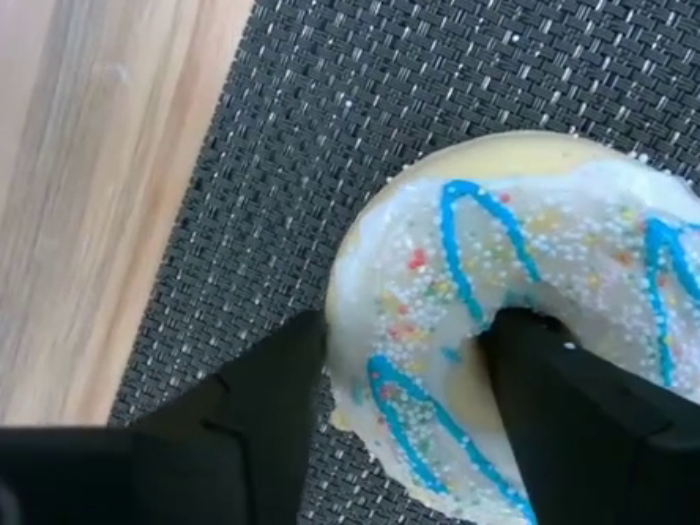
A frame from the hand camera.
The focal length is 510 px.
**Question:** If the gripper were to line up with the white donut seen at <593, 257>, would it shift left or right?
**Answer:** right

